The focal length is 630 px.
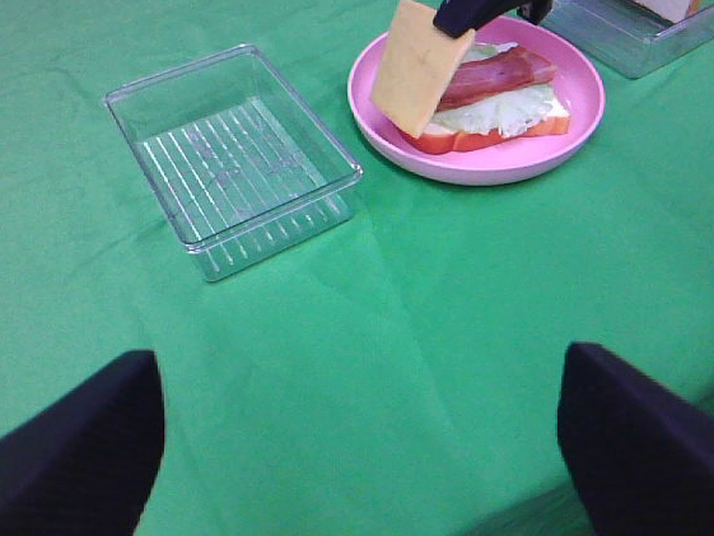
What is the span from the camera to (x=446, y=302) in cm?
42.6

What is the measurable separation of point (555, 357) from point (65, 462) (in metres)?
0.35

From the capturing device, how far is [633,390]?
0.321ft

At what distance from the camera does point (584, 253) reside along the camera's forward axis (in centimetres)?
44.7

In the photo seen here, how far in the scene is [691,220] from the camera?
46.2cm

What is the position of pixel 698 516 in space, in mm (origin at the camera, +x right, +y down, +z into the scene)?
(42, 30, 80)

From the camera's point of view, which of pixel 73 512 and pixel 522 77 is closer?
pixel 73 512

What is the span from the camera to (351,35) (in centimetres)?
62.1

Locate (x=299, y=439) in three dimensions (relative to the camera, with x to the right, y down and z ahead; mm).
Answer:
(-33, 99, 374)

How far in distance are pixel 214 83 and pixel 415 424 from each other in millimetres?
339

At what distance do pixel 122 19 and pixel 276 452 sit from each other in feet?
1.66

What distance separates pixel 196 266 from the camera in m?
0.45

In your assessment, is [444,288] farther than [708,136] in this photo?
No

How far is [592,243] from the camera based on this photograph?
45.2cm

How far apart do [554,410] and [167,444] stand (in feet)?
0.75

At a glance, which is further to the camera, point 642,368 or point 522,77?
point 522,77

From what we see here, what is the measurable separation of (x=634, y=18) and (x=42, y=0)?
24.70 inches

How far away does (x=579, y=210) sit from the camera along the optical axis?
471mm

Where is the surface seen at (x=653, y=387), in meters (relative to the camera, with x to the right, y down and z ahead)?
(0.046, 0.018, 0.100)

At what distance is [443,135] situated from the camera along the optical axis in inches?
19.45

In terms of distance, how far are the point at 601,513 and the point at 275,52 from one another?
0.57 metres

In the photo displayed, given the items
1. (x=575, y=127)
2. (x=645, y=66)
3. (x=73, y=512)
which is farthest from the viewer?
(x=645, y=66)

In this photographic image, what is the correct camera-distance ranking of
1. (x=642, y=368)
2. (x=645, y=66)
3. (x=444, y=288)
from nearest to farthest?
(x=642, y=368), (x=444, y=288), (x=645, y=66)
